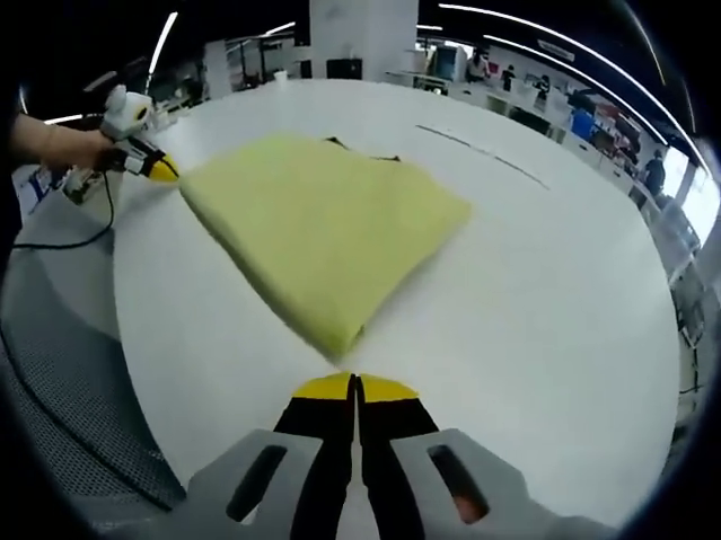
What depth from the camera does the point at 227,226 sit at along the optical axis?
210 millimetres

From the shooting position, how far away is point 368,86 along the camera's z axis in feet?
2.718

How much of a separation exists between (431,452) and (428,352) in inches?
3.47

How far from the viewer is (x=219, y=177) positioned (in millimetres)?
276

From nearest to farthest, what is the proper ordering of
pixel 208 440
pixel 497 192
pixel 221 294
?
1. pixel 208 440
2. pixel 221 294
3. pixel 497 192

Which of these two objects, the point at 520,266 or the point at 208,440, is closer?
the point at 208,440

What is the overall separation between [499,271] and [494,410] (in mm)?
115

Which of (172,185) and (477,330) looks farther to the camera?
(172,185)

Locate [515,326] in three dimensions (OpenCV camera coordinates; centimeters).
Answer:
(11.4, 4.1, 14.6)

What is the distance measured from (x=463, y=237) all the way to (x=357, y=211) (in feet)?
0.330

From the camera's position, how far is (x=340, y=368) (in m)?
0.132

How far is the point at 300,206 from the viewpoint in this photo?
0.734ft

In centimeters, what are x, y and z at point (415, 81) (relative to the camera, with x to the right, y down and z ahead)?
(68.5, -229.5, 219.1)

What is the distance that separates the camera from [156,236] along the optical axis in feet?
0.680

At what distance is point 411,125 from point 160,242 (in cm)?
47.7

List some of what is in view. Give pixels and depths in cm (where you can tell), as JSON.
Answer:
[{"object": "round white table", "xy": [542, 281], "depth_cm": 17.3}, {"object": "yellow folded garment", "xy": [322, 219], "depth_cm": 21.2}, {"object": "black cable", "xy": [68, 246]}]

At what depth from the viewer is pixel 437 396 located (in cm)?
12.0

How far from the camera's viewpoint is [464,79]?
1.644m
